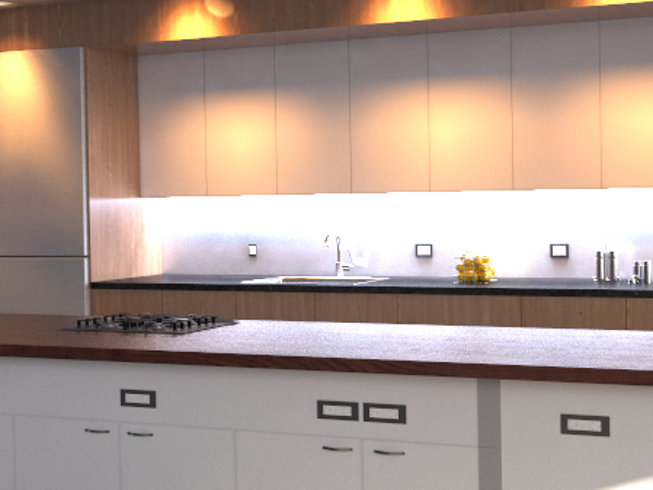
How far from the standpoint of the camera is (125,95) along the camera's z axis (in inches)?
313

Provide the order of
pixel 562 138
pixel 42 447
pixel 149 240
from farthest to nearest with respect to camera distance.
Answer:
pixel 149 240 > pixel 562 138 > pixel 42 447

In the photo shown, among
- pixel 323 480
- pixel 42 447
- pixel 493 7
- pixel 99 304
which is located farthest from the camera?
pixel 99 304

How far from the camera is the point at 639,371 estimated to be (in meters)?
4.08

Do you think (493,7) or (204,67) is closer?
(493,7)

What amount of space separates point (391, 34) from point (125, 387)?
3.04m

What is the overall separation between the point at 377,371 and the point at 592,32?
3.14m

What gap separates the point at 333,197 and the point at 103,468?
10.2ft

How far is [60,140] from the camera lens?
762 centimetres

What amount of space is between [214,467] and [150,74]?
3.76 meters

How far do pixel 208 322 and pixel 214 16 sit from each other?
215 centimetres

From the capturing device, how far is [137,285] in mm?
7486

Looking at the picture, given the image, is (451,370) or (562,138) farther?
(562,138)

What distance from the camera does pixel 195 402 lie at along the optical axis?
4904 mm

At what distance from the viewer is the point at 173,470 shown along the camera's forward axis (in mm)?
4957

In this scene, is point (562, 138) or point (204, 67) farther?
point (204, 67)

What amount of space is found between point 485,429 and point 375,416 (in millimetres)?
401

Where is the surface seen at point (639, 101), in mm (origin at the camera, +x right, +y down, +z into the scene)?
(1643, -758, 6783)

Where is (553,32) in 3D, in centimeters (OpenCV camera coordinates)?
(122, -115, 696)

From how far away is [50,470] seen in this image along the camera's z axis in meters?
5.20

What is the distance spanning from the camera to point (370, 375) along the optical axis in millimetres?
4595

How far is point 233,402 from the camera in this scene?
15.9ft

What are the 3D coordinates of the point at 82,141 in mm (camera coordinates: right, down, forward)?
(-1445, -610, 7577)
